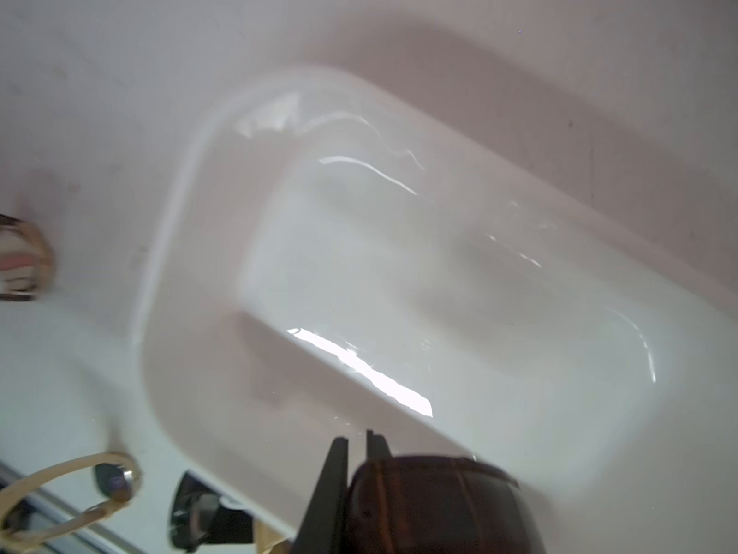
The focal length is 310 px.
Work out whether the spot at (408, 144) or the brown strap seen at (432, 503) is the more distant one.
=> spot at (408, 144)
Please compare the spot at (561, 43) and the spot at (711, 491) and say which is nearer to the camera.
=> spot at (561, 43)
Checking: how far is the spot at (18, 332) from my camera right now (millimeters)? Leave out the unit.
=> 228
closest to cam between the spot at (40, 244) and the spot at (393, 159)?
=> spot at (393, 159)
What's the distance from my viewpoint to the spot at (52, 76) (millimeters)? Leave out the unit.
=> 186
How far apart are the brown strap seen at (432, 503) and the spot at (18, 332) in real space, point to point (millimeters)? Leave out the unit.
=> 321
